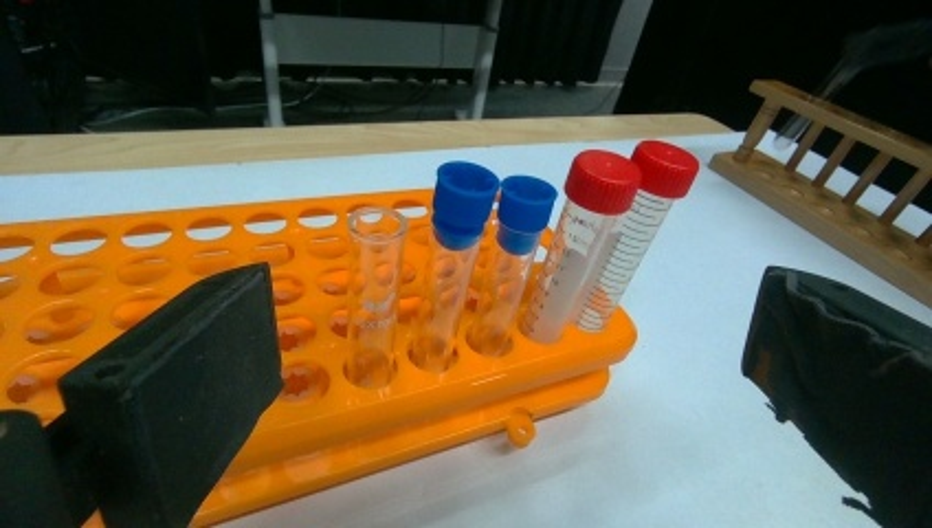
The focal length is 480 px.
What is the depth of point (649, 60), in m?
1.378
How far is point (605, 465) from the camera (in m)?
0.199
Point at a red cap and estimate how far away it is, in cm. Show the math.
Location: (603, 181)
Edge pixels: (570, 171), (636, 193)
Apparent size = √((636 − 570)² + (193 − 171)²) = 70 px
True size ≈ 2.0 cm
Depth = focal length × true size / apparent size = 480 × 2.0 / 70 = 13.7 cm
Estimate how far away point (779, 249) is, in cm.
36.5
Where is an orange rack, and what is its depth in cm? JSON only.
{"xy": [91, 269], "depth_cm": 17.5}
